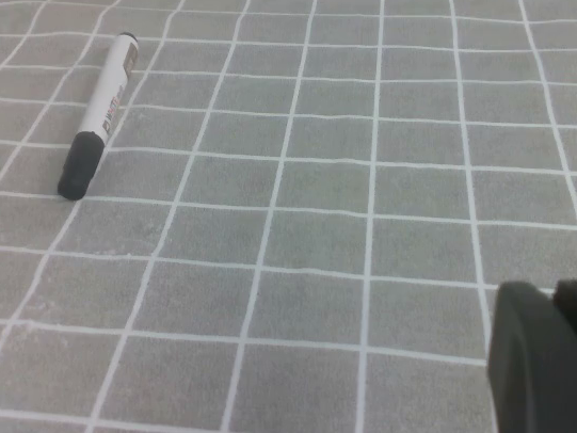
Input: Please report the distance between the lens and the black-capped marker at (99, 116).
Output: The depth of the black-capped marker at (99, 116) is 352 mm.
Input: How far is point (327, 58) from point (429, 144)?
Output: The actual distance between point (327, 58) and point (429, 144) is close to 104 mm.
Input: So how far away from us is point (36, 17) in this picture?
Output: Point (36, 17) appears at a camera distance of 461 mm.
